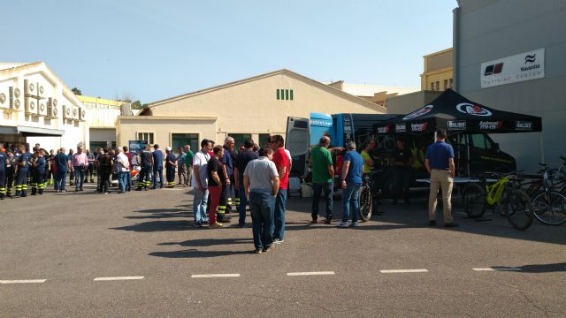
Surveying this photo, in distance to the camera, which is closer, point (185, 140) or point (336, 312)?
point (336, 312)

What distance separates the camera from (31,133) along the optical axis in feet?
78.9

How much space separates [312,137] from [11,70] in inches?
736

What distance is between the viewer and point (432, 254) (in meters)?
6.88

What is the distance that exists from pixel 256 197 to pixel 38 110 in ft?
80.4

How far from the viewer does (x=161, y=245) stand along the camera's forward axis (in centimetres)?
776

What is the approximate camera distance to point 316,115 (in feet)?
48.7

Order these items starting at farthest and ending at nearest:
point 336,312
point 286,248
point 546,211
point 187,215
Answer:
point 187,215, point 546,211, point 286,248, point 336,312

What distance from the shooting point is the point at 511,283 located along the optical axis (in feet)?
17.9

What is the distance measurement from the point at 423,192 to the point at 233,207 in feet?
22.0

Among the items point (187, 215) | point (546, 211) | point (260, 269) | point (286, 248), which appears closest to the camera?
point (260, 269)

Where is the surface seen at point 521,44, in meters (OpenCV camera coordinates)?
(8.34, -4.01, 16.00)

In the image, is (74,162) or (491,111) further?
(74,162)

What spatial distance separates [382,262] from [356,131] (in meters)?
8.95

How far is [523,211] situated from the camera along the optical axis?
867 cm

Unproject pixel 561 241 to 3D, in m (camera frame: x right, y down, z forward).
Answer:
(4.74, 1.41, 7.79)

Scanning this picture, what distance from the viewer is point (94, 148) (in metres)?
49.7

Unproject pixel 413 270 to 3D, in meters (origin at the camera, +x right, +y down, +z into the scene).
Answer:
(1.71, 1.47, 6.00)

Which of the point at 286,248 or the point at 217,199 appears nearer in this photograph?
the point at 286,248

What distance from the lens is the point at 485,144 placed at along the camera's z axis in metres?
14.2

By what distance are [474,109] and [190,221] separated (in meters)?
8.11

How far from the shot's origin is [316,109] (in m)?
40.2

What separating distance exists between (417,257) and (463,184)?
5292 millimetres
